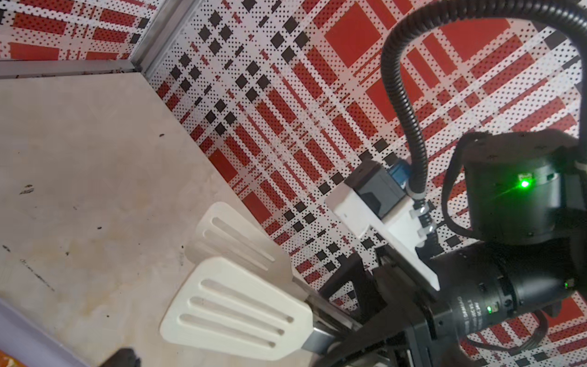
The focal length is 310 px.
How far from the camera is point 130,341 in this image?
13.13 inches

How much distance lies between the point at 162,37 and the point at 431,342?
25.32 inches

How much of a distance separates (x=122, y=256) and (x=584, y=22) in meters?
0.43

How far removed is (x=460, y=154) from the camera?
23.6cm

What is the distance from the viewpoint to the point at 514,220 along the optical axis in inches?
8.37

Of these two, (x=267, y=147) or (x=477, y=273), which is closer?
(x=477, y=273)

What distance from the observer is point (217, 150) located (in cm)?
67.4

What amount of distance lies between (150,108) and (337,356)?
51.3 cm

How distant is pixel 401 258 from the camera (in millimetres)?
226

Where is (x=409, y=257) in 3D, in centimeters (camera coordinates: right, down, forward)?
(7.8, 4.7, 21.4)

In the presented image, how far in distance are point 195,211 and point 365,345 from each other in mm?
376

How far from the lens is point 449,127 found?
53.5 centimetres

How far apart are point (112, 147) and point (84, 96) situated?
87mm

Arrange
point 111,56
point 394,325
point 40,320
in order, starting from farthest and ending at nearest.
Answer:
1. point 111,56
2. point 40,320
3. point 394,325

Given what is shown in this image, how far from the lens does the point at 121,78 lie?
1.788ft

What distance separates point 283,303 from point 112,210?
1.038 ft

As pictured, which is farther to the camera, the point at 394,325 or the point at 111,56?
the point at 111,56

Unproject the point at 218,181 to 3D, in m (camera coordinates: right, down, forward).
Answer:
(-0.142, -0.003, 0.598)

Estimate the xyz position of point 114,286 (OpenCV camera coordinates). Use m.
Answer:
(-0.204, 0.110, 0.353)

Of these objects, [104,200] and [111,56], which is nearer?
[104,200]

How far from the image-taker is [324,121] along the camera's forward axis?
1.937 ft

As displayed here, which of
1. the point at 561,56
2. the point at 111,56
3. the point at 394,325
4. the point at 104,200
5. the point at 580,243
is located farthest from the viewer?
the point at 111,56

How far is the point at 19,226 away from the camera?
31.3 cm
